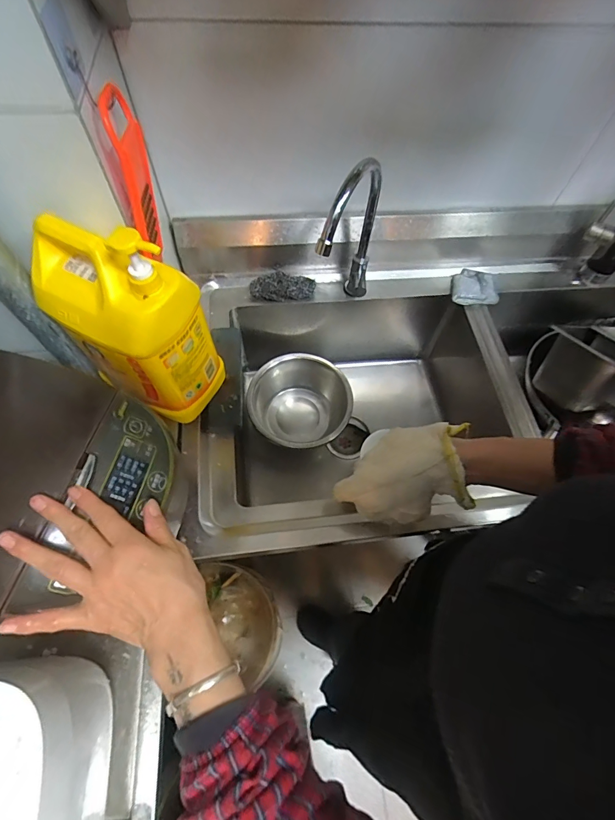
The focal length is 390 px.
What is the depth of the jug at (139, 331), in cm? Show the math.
Edge pixels: (38, 216), (215, 395)
Physical size ≈ 33.7 cm
Apparent size = sqrt((215 - 38)^2 + (395 - 216)^2) = 252 px
Depth = focal length * physical size / apparent size = 390 * 33.7 / 252 = 52.2 cm
